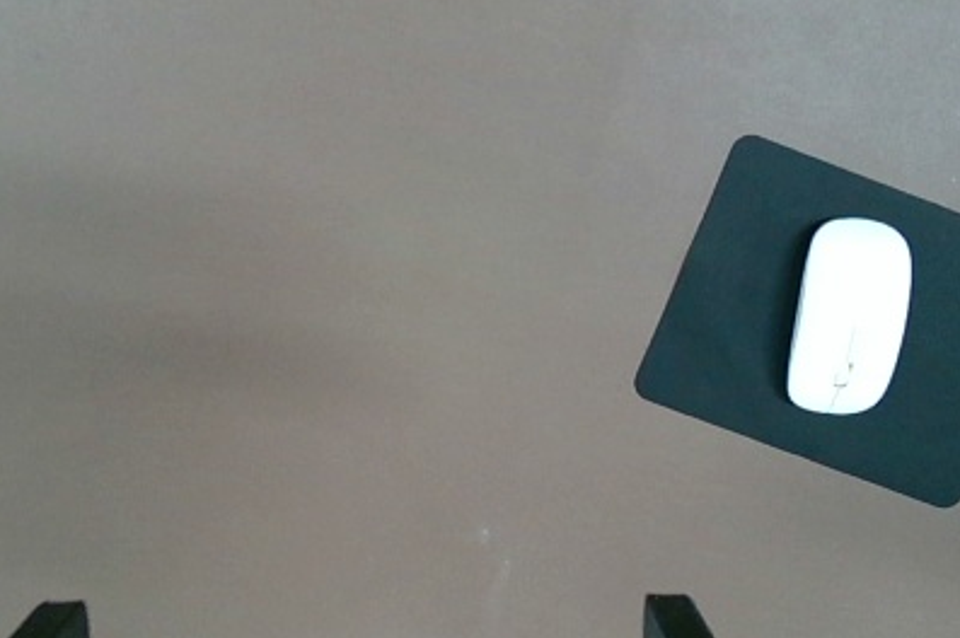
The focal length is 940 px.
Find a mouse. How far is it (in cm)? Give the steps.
Pixel: (849, 312)
Edges: (834, 415), (867, 217)
Size in pixels = √((867 − 834)² + (415 − 217)²) = 201 px
Physical size ≈ 11.2 cm
Distance = focal length × physical size ÷ size in pixels = 940 × 11.2 ÷ 201 = 52.4 cm
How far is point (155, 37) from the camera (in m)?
0.524
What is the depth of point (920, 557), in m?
0.553
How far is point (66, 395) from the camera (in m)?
0.561
